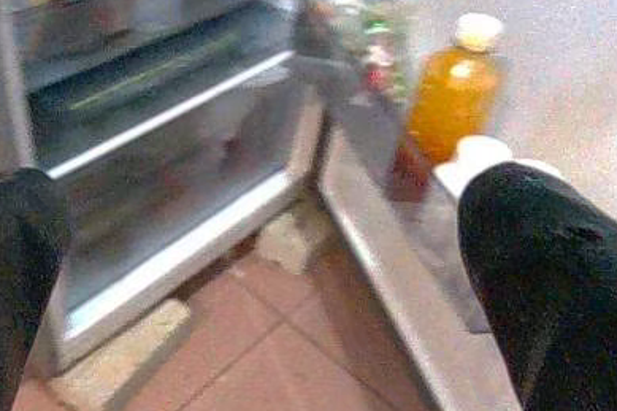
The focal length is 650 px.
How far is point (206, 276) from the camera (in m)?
1.048
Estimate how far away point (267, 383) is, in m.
0.923
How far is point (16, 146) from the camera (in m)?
0.594
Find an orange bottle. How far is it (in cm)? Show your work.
Pixel: (460, 78)
Opposite edges: (432, 161), (483, 14)
Size in the image = sqrt((483 - 432)^2 + (161 - 14)^2) = 156 px
Physical size: about 13.2 cm
Depth = focal length * physical size / size in the image = 650 * 13.2 / 156 = 55.0 cm
